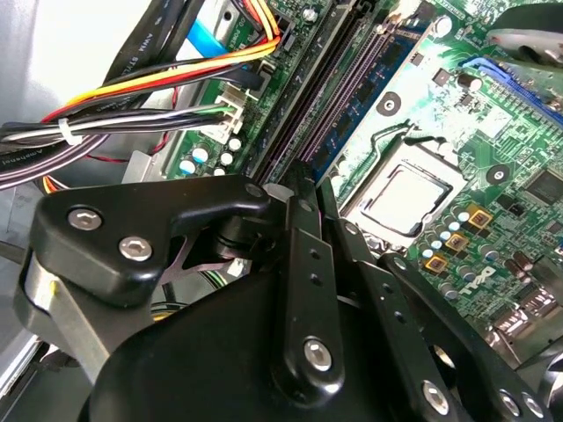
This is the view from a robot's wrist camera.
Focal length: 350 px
Seen from the camera, the point at x=135, y=43 lies at a depth of 0.106 m.
In this photo, of the point at x=69, y=341 and the point at x=427, y=18, the one closer to the camera is the point at x=69, y=341.
Depth comparison of the point at x=144, y=47 and the point at x=320, y=355: the farther is the point at x=144, y=47.
In camera coordinates, the point at x=121, y=150 has a depth of 0.195 m.
In this image, the depth of the point at x=25, y=133 is roughly 0.115 m.
The direct distance between the point at x=427, y=18 and the point at x=144, y=47 works out to 0.105 m.
A straight line from the point at x=25, y=133 to the point at x=135, y=43 would be 0.049 m long.
